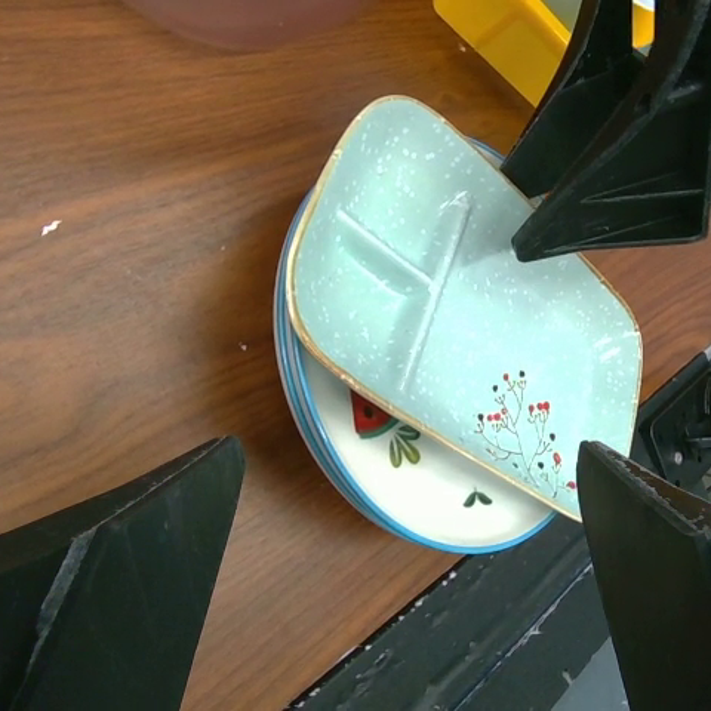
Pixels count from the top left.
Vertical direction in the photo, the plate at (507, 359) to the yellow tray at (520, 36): up.
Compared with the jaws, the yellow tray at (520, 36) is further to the right in the image.
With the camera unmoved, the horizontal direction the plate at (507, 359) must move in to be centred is left.
